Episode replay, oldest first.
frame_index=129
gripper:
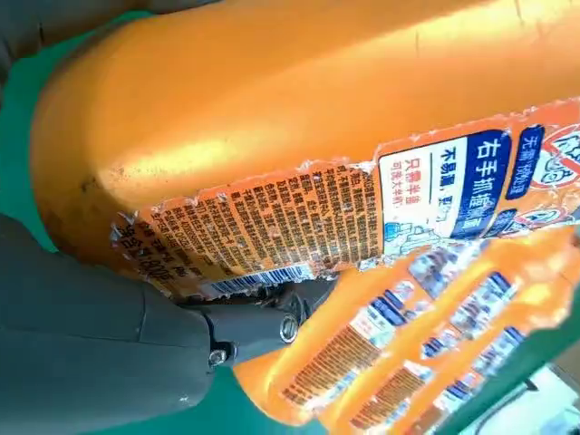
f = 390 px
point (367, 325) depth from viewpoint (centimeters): 24.3
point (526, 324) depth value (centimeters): 35.2
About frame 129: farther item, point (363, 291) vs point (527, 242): point (527, 242)
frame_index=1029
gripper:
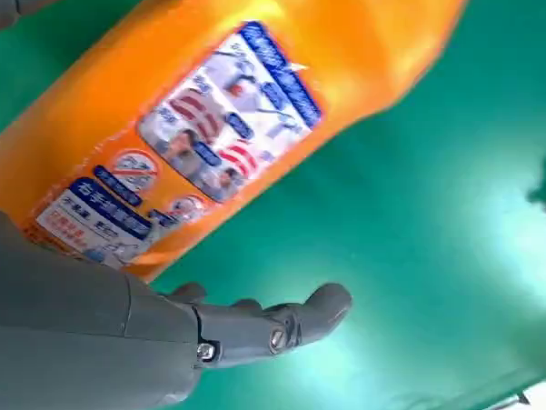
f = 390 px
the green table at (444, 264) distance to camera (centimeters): 33.4
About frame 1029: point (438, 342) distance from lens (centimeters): 43.2
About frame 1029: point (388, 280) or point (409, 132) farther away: point (388, 280)
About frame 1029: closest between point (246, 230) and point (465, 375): point (246, 230)
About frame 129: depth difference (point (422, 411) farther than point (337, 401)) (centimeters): 5.6
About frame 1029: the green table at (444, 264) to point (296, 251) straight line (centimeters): 14.4
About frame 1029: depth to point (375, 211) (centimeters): 26.4
